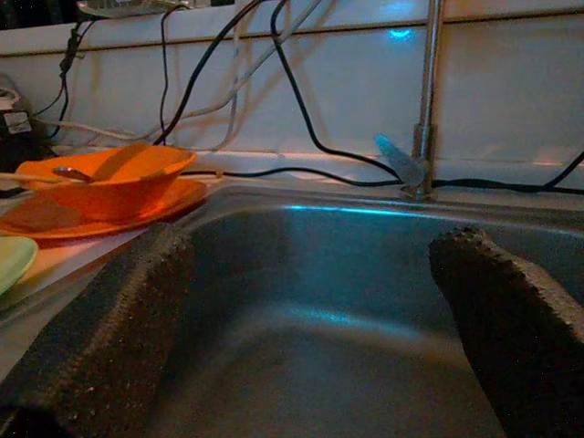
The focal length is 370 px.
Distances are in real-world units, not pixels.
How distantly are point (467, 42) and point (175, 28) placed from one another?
38.1 cm

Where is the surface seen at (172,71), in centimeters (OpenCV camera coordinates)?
(-18.1, -21.4, 54.4)

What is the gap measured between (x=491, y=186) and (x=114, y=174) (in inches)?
19.26

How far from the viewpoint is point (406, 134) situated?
469 mm

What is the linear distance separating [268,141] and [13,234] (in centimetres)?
33.5

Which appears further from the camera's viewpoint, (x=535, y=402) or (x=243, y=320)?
(x=243, y=320)

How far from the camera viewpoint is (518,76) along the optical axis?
0.406m

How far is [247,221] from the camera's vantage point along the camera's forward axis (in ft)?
1.482

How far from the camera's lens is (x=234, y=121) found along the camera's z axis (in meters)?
0.556

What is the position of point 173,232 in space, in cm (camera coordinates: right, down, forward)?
(-2.9, 0.4, 8.9)

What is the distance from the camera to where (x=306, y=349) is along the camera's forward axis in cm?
44.3

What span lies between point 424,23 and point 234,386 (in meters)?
0.464

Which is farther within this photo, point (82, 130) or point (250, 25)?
point (82, 130)

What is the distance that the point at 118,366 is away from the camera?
61 millimetres

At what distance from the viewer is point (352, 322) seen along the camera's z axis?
45.9 centimetres

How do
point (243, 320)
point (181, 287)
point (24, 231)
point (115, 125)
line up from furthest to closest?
1. point (115, 125)
2. point (243, 320)
3. point (24, 231)
4. point (181, 287)

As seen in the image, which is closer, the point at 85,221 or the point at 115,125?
the point at 85,221

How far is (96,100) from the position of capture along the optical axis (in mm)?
618

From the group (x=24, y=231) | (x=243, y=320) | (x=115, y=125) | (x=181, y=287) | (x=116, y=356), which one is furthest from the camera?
(x=115, y=125)

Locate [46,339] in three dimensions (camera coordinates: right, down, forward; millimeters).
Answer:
(-40, 20, 58)

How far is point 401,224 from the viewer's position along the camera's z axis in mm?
415

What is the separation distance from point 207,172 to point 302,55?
0.224 meters

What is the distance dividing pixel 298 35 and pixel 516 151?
311mm
